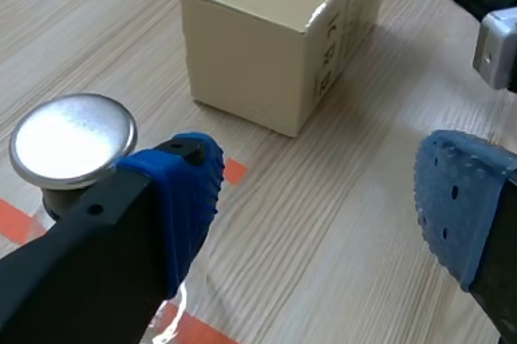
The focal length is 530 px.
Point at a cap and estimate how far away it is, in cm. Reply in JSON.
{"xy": [72, 138], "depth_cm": 20.8}
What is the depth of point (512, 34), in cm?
29.2
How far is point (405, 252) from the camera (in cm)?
34.9
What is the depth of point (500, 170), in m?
0.11
